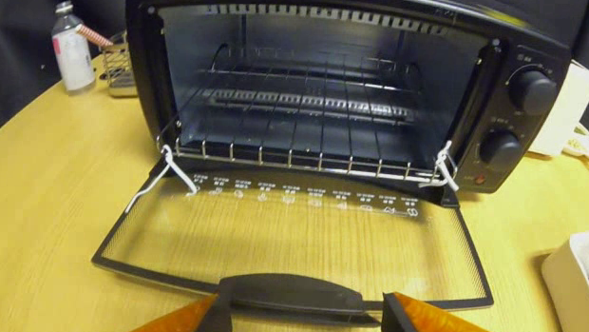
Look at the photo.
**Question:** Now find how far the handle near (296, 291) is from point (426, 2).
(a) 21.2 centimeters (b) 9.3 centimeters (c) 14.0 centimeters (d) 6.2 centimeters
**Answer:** (a)

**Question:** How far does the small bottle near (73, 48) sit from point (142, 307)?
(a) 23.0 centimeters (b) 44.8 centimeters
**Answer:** (b)

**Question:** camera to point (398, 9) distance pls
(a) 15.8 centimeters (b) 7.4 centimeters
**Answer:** (a)

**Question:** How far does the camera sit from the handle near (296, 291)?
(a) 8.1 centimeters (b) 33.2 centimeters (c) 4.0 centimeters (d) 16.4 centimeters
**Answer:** (d)

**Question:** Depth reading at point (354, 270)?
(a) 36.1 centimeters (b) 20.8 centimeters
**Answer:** (b)

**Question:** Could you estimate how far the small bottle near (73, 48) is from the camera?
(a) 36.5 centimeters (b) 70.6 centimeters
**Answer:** (a)

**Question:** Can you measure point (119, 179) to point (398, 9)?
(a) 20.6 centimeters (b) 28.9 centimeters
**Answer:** (b)

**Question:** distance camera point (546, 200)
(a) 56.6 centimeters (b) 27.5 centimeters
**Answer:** (b)

